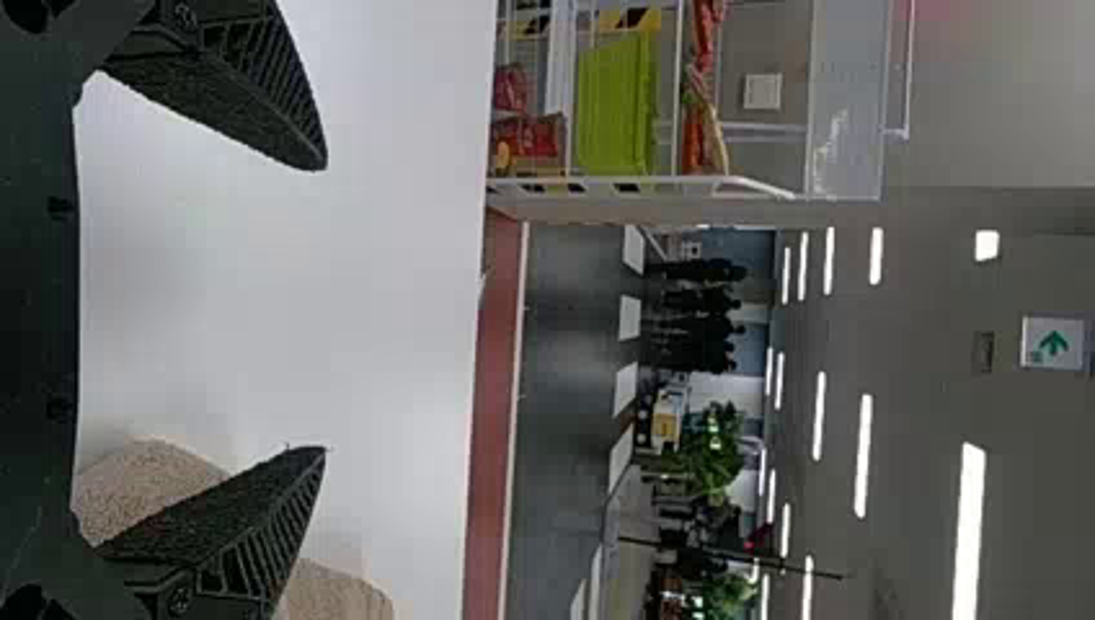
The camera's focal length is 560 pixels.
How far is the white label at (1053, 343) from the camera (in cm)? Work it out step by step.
Actual span ≈ 22.3 cm
Opposite edges: (1053, 319), (1053, 368)
Span in pixels = 368 - 319 = 49 px
Depth = focal length · actual span / span in pixels = 560 · 22.3 / 49 = 254.9 cm
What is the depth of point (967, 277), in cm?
380.7
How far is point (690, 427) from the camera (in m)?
9.77
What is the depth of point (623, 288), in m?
6.79
